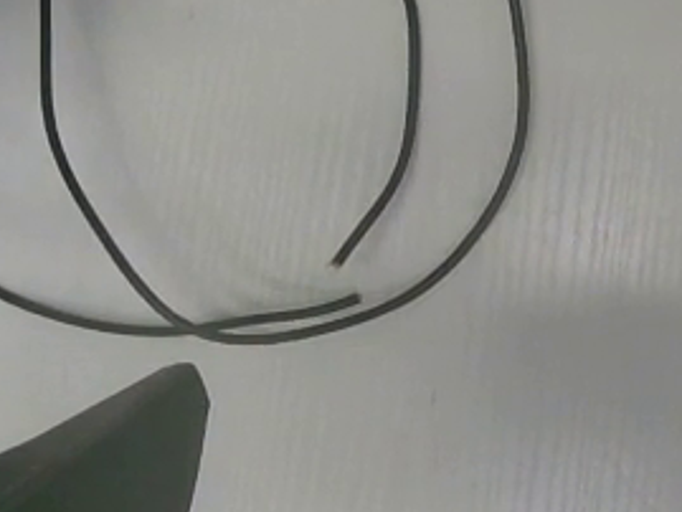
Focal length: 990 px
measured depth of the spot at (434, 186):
29.1 cm.
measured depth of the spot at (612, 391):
27.3 cm.
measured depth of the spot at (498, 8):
28.4 cm.
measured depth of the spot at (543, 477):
28.0 cm.
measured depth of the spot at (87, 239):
33.3 cm.
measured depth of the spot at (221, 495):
31.7 cm.
